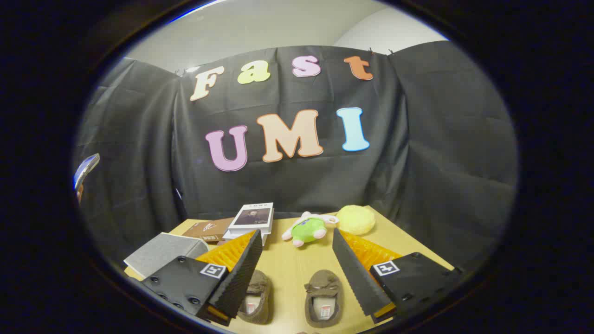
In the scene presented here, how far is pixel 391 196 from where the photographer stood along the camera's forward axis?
83.9 cm

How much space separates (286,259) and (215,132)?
3.027 ft

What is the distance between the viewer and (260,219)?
23.08 inches

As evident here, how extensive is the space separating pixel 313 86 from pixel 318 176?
651 millimetres

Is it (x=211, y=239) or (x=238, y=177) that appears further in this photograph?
(x=238, y=177)

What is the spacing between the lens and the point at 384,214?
0.860 meters

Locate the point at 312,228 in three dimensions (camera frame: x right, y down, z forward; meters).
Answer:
(0.039, 0.225, 0.506)

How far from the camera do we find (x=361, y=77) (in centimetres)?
77.5

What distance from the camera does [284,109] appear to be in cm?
82.7

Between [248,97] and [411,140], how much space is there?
109.4cm

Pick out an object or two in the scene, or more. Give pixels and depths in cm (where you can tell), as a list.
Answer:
- green plush toy (308, 229): 50.7 cm
- grey box (160, 253)

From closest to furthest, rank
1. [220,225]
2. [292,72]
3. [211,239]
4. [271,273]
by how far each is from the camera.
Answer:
[271,273] < [211,239] < [220,225] < [292,72]

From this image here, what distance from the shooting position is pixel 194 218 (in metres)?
0.879

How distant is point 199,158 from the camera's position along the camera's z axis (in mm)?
861

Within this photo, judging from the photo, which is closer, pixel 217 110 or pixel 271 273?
pixel 271 273

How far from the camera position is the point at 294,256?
470 mm

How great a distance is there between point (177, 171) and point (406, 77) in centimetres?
180.2

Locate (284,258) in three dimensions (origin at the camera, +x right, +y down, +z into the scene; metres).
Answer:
(-0.062, 0.350, 0.463)
